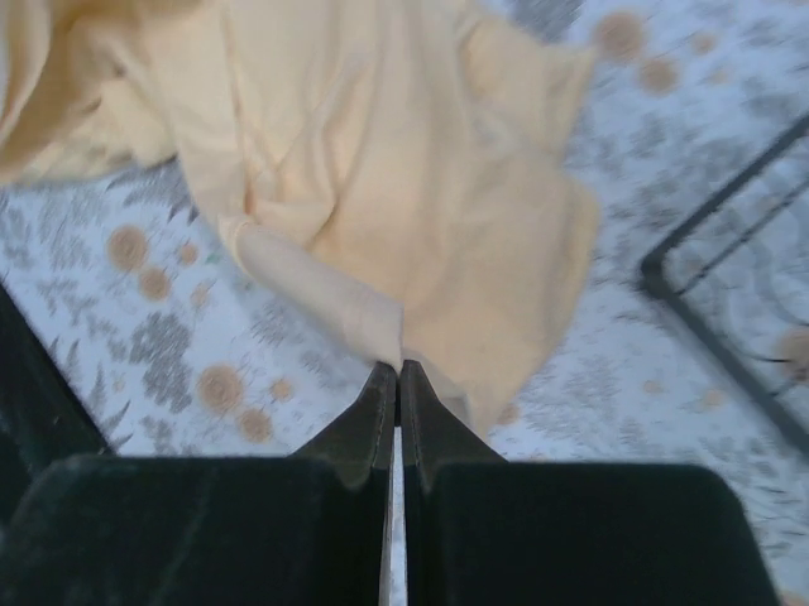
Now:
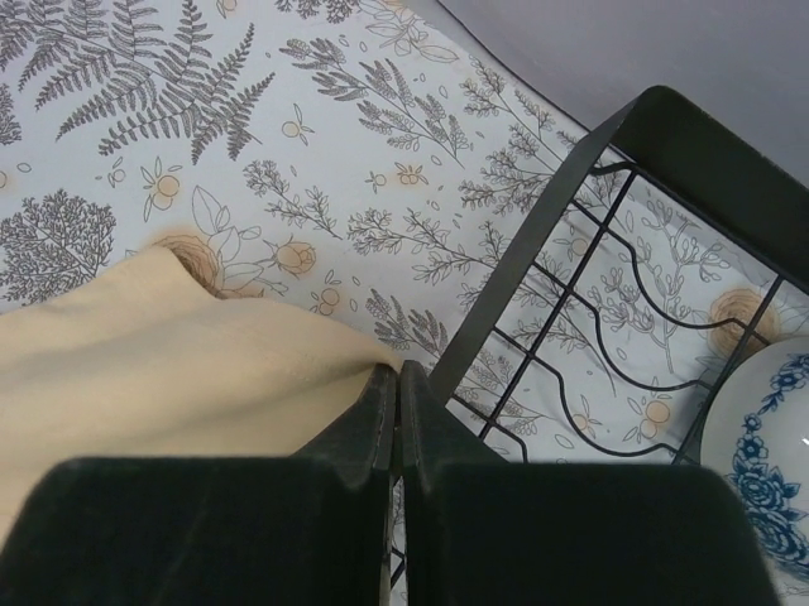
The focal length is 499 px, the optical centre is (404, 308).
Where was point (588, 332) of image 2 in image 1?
out of view
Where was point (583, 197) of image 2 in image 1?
out of view
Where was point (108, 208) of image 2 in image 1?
out of view
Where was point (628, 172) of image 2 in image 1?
out of view
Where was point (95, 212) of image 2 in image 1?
out of view
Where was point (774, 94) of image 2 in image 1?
out of view
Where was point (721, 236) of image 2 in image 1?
out of view
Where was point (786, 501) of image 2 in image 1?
out of view
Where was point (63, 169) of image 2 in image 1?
out of view
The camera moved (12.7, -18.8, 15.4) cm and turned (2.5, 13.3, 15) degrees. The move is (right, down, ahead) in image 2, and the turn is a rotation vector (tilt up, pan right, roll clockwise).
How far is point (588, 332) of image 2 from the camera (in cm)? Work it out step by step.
Same point in image 1: out of view, so can't triangulate
Depth ≈ 25.2 cm
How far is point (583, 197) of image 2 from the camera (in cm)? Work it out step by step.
Same point in image 1: out of view, so can't triangulate
Depth ≈ 25.6 cm
